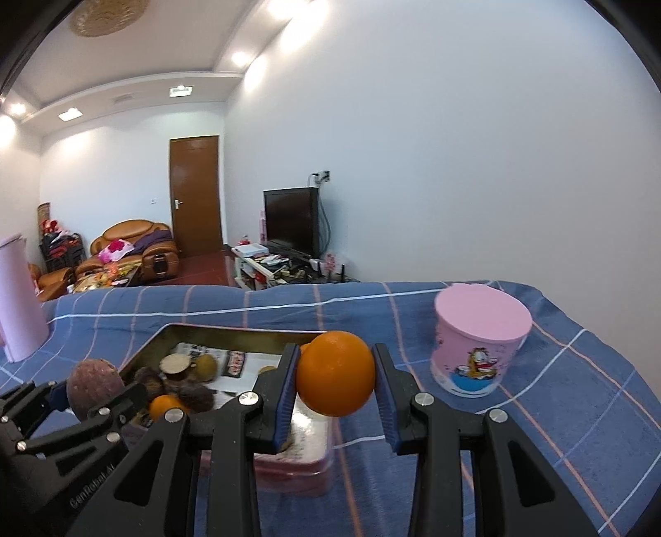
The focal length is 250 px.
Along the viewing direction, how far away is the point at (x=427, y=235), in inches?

42.1 inches.

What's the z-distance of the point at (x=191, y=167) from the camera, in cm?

348.7 centimetres.

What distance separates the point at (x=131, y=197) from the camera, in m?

2.955 metres.

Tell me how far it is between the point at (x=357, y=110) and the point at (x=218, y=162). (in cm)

350.7 centimetres.

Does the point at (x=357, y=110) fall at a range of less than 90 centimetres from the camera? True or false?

False.

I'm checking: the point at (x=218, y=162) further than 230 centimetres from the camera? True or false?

True.

